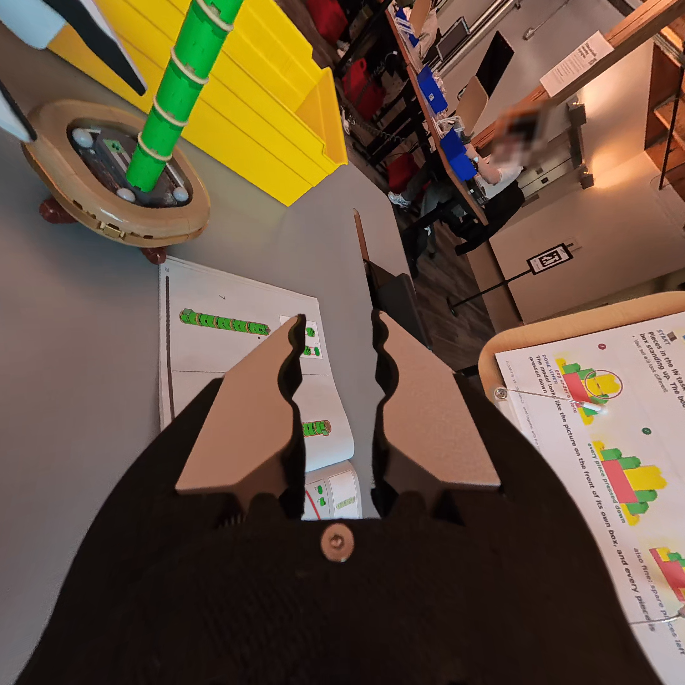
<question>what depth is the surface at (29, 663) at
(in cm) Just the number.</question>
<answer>4.1</answer>
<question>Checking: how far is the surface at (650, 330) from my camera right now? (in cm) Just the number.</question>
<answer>29.2</answer>
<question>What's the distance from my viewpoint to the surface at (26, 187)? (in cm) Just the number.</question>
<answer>18.9</answer>
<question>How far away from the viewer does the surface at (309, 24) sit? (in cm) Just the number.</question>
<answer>320.3</answer>
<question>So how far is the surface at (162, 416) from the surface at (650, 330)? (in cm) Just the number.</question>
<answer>45.1</answer>
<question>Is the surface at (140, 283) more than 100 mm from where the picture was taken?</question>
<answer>yes</answer>
